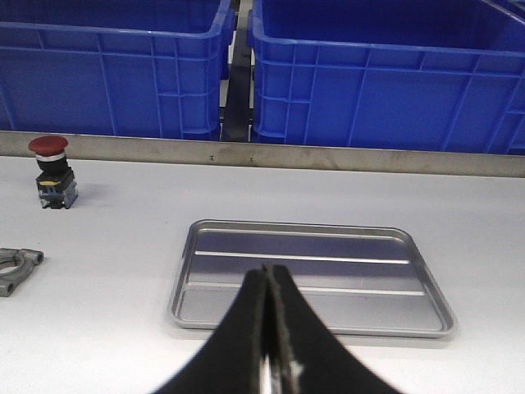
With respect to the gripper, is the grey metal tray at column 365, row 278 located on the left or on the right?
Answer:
right
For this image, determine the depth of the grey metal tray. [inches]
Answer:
15
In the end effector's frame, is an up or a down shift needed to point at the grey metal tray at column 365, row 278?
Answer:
down
